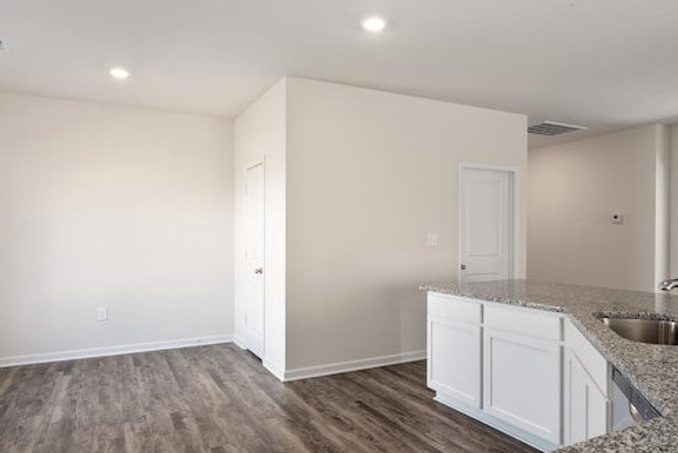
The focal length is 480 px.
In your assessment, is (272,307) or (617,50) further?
(272,307)

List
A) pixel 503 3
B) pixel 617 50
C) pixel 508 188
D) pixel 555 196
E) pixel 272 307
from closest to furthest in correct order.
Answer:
pixel 503 3 < pixel 617 50 < pixel 272 307 < pixel 508 188 < pixel 555 196

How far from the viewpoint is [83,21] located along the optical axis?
123 inches

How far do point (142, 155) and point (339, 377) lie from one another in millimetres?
3123

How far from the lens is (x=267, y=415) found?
3306mm

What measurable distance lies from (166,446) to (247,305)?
7.75 feet

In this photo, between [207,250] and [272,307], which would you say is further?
[207,250]

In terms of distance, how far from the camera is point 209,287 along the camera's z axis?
5.50 metres

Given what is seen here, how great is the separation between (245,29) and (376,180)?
1.84m

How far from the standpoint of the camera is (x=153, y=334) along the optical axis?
204 inches

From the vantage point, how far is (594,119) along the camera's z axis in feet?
18.5

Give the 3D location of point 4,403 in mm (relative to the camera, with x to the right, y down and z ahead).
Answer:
(-2468, 1313, 3541)

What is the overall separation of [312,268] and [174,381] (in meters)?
1.51

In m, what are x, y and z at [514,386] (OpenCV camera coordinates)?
(1.04, 0.95, 2.83)

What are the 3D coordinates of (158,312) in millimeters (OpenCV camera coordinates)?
(-1961, 941, 5221)

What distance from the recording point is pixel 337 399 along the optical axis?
3.60 metres

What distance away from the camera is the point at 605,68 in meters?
3.94

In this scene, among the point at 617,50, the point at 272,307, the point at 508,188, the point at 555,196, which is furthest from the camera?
the point at 555,196

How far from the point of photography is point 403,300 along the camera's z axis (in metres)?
4.64

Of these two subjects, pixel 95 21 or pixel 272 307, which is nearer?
pixel 95 21

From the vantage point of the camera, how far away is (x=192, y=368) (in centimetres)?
448

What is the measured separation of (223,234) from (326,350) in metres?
2.07

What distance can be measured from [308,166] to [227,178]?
173 cm
